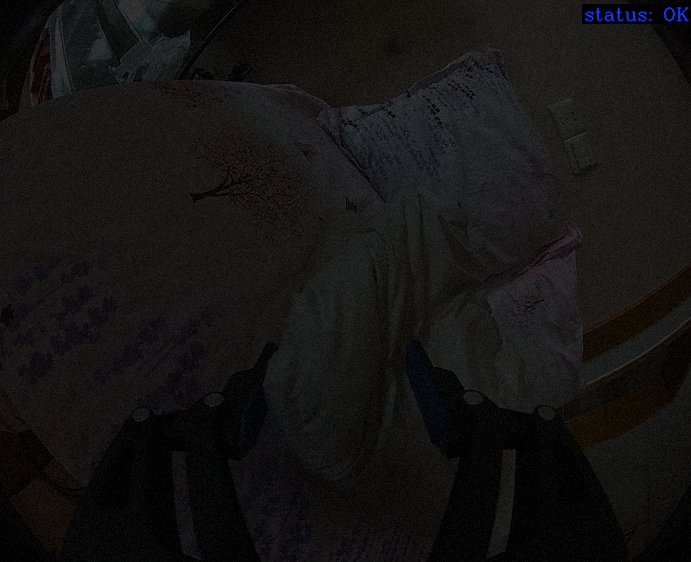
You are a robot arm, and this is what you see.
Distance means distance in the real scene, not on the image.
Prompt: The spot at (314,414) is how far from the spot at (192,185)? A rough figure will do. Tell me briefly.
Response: I get 0.15 m.

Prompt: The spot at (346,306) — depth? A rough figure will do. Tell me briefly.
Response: I'd say 0.11 m.

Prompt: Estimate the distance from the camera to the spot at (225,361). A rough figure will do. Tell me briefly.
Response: Roughly 0.13 m.

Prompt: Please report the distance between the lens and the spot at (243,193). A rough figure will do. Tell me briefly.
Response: It's 0.18 m away.

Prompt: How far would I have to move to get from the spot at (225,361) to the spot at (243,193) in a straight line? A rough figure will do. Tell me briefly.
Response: approx 0.12 m

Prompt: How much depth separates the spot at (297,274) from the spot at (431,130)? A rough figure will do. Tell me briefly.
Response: 0.18 m farther.

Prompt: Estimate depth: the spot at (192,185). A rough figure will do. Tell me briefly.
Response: I'd say 0.15 m.

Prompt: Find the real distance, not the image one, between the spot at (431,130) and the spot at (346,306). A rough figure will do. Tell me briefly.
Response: 0.41 m

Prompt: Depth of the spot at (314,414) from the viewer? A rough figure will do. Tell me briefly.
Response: 0.09 m, roughly.

